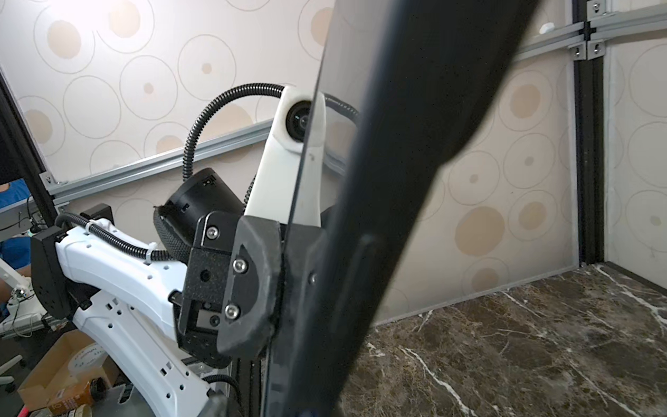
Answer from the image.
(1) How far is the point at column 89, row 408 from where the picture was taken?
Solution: Roughly 25.3 inches from the viewpoint.
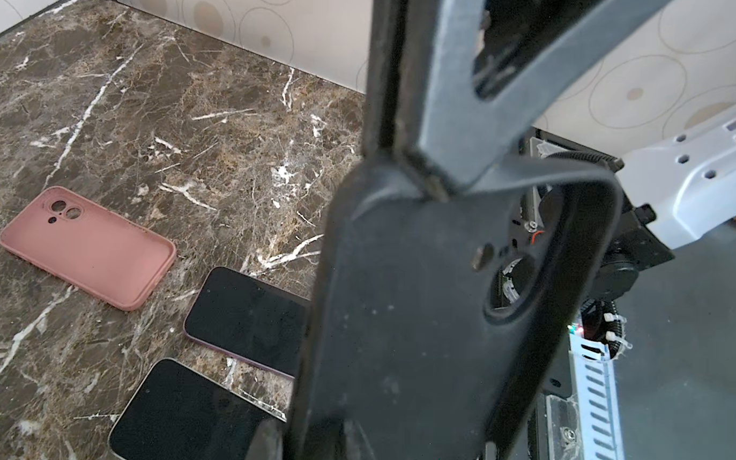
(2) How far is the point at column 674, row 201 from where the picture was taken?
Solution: Roughly 11.6 inches from the viewpoint.
